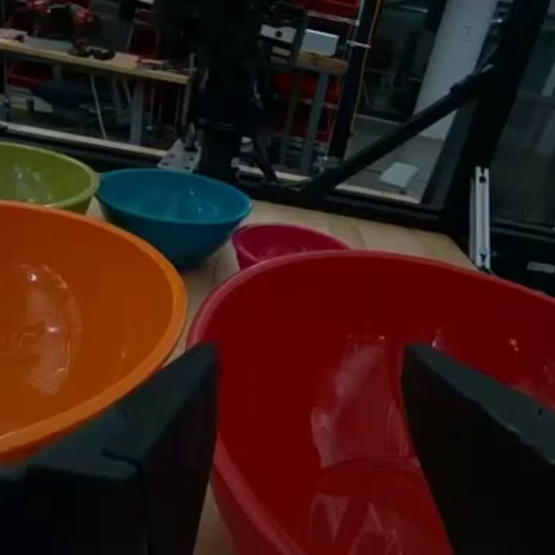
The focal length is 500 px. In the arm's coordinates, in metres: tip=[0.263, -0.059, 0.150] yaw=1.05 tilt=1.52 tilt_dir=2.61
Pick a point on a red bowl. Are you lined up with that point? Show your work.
Red bowl: at (520, 352)
Where the gripper would land, going straight down: (272, 536)
Error right in the image ≈ 0.150 m
Error up in the image ≈ 0.161 m
Image right, in the arm's axes = (cos(yaw), sin(yaw)) = (cos(1.05), sin(1.05)) = (0.498, 0.867)
Image up, in the arm's axes = (-sin(yaw), cos(yaw)) = (-0.867, 0.498)
Move = error right × image right + error up × image up = 0.150 × (0.498, 0.867) + 0.161 × (-0.867, 0.498) = (-0.065, 0.210) m
New position = tip + move = (0.263, -0.059) + (-0.065, 0.210) = (0.198, 0.151) m
Length of the move = √((-0.065)² + 0.210²) = 0.220 m
Lined up (within 0.02 m)? 0.220 ≥ 0.02, so no
